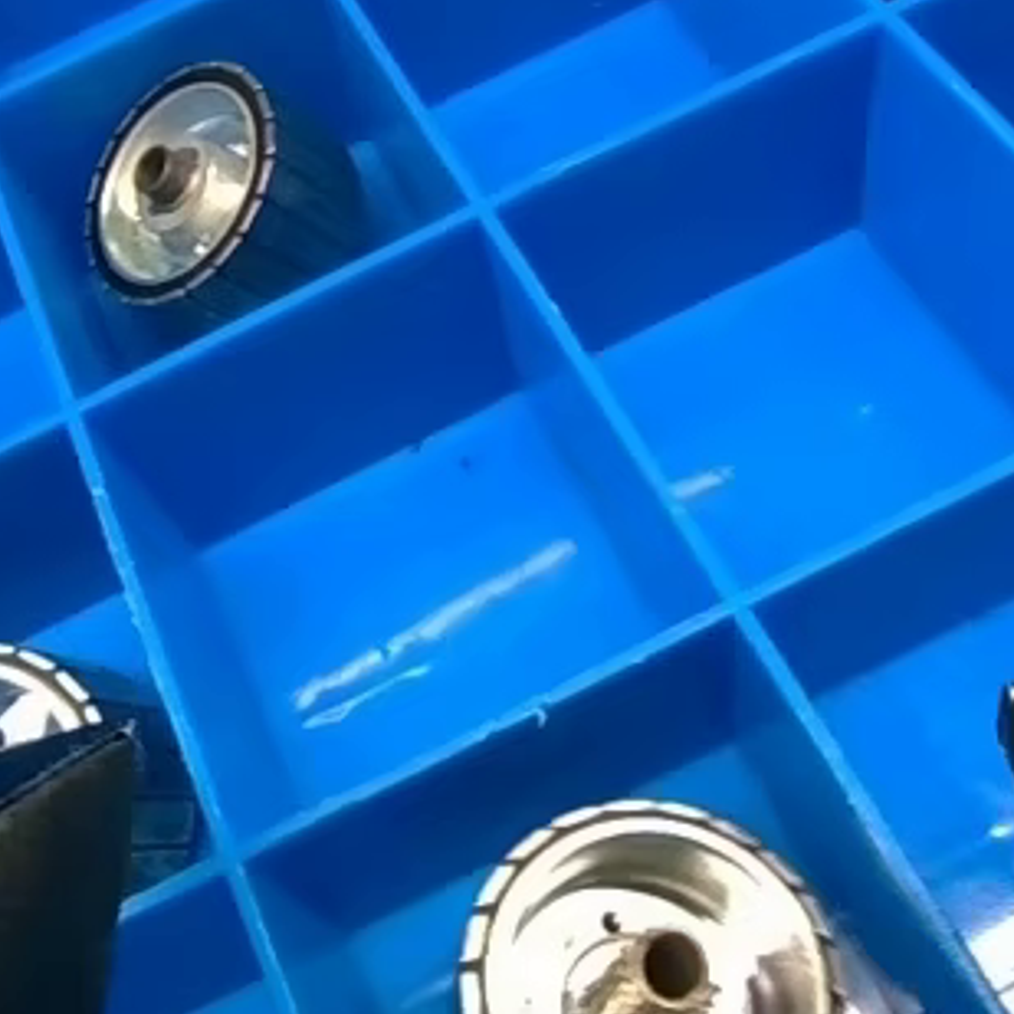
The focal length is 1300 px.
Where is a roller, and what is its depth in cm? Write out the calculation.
Pixel: (648, 1005)
Edges: (461, 1000), (841, 1000)
Apparent span = 841 - 461 = 380 px
Physical span ~ 3.5 cm
Distance from the camera = focal length * physical span / apparent span = 1300 * 3.5 / 380 = 12.0 cm
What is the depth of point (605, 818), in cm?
12.6
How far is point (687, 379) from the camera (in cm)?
17.4
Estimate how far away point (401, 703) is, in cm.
16.1
